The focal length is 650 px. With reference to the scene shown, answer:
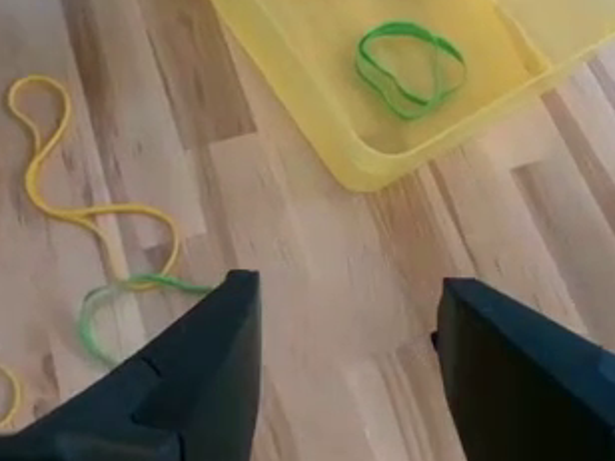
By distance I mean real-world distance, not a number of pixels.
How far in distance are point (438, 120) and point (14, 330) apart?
25.4cm

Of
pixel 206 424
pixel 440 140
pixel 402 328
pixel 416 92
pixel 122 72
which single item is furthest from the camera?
pixel 416 92

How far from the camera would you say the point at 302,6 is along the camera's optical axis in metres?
0.395

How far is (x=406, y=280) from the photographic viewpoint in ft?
1.139

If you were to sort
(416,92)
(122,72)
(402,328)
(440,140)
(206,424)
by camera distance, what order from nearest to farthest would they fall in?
(206,424)
(440,140)
(402,328)
(122,72)
(416,92)

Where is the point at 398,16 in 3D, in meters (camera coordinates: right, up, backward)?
(0.057, 0.135, -0.402)

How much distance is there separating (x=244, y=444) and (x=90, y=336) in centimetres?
24.5

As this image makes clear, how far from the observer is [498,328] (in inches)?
3.27

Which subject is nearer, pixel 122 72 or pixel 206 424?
pixel 206 424

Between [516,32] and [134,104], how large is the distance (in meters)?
0.244

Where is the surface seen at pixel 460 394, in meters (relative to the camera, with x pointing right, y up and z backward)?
(0.022, -0.023, -0.095)

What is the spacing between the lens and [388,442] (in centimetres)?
31.9

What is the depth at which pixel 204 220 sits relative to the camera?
341mm

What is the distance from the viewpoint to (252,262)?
1.109ft

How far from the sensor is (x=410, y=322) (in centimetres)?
34.0

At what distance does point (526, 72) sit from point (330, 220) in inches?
6.38

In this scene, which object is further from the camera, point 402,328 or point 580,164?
point 580,164

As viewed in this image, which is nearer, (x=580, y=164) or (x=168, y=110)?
(x=168, y=110)

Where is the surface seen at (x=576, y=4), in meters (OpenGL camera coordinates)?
(0.159, 0.134, -0.378)

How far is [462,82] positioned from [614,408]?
0.351 m

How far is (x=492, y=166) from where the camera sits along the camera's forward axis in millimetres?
378

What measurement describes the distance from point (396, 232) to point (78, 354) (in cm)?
17.3

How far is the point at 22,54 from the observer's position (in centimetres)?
35.7
